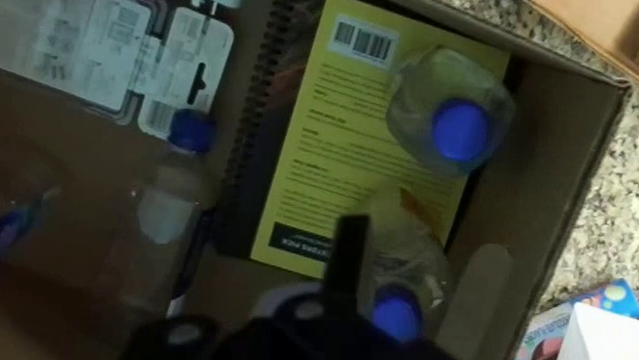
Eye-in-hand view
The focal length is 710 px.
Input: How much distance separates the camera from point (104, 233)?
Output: Around 59.8 cm
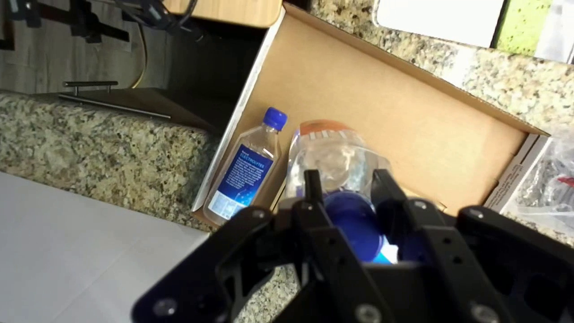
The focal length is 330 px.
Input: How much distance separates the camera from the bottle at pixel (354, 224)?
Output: Around 14.3 cm
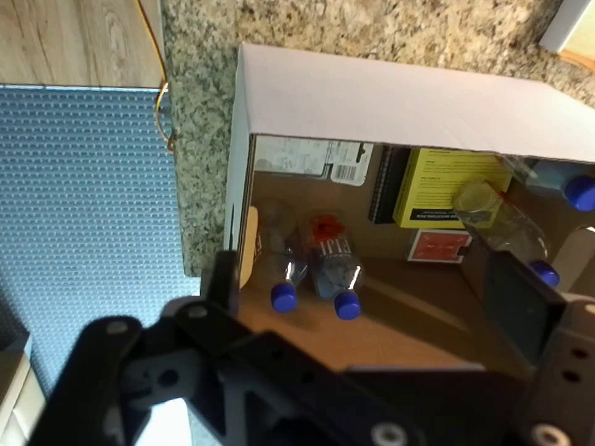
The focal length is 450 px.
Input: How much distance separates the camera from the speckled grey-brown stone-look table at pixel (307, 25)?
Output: Around 52.6 cm
